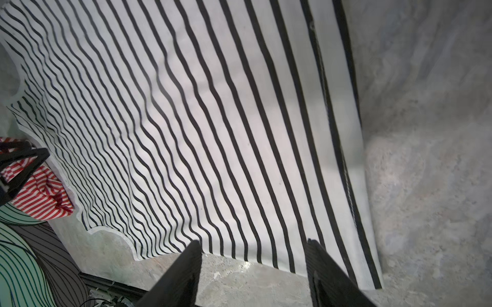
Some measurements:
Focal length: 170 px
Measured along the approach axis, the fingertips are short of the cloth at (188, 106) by 11.5 centimeters.
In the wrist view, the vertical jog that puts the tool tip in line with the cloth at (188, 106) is 4.7 centimeters up.
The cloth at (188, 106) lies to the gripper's left.
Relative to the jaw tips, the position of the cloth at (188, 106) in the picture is higher.
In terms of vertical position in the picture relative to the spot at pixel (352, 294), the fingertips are further up.
